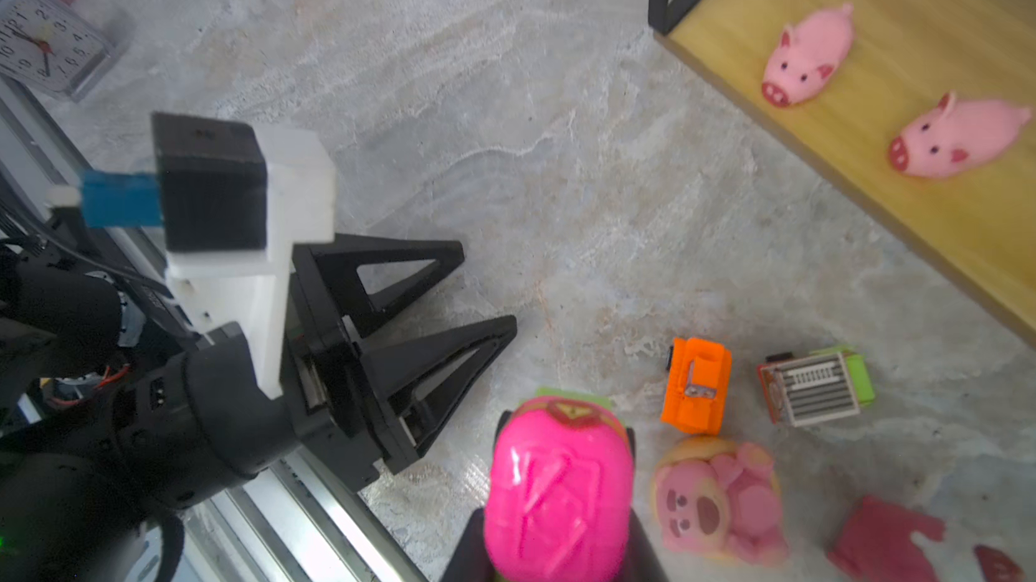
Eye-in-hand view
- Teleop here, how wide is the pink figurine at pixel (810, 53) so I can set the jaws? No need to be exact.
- 3 centimetres
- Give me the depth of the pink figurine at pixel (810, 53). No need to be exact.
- 21 centimetres
